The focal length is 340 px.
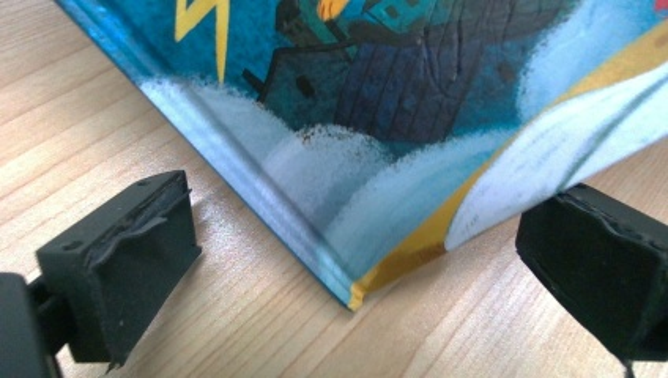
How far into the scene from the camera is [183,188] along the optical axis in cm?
8.2

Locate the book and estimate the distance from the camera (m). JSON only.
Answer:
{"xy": [378, 101], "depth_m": 0.078}

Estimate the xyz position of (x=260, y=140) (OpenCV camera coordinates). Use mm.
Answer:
(-18, -12, 86)

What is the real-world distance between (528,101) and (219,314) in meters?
0.095

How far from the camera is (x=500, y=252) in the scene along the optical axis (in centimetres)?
11.6

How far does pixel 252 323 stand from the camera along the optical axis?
9.5 centimetres

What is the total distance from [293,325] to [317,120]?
0.189ft

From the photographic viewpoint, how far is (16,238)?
0.090m

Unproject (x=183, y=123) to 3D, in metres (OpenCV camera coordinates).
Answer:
(-0.038, -0.017, 0.086)

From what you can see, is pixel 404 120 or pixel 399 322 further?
pixel 399 322

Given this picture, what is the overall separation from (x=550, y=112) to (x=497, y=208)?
26mm

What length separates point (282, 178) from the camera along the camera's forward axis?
0.088 meters

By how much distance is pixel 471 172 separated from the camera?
0.087 meters

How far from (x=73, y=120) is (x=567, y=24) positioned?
0.134 m

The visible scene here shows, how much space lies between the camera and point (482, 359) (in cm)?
10.4

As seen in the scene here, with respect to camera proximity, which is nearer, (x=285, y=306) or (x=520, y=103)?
(x=520, y=103)

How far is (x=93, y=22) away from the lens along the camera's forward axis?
89mm
